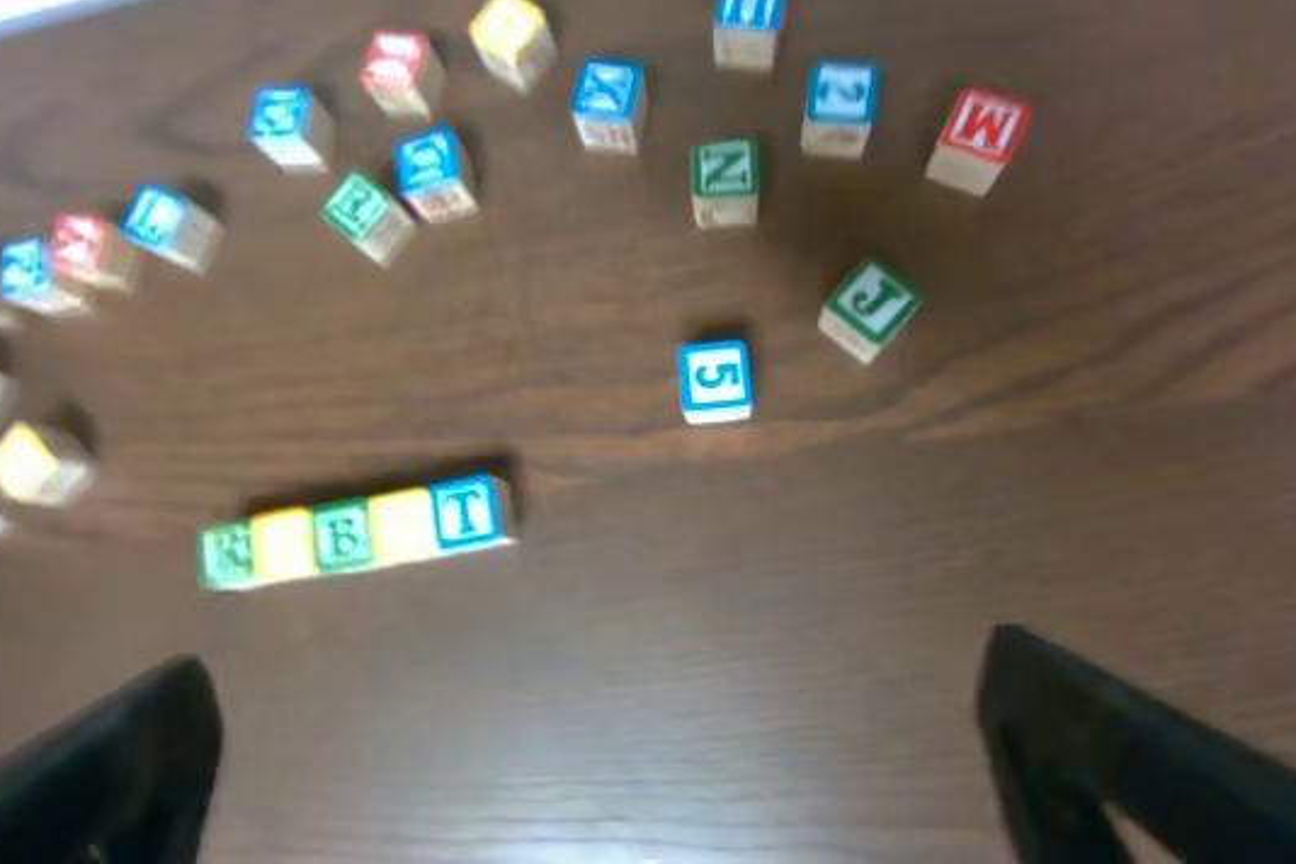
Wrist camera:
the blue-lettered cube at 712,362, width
Roughly 0.032 m.

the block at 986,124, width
Roughly 0.031 m.

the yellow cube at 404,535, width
Roughly 0.029 m.

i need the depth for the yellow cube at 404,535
Roughly 0.363 m.

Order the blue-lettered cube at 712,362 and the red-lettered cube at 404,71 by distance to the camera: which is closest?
The blue-lettered cube.

